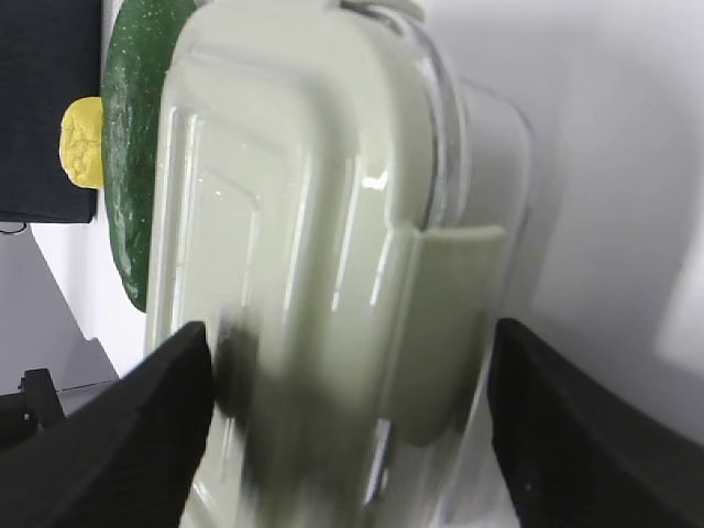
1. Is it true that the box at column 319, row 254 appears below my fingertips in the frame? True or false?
False.
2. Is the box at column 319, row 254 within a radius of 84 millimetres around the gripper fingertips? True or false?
True.
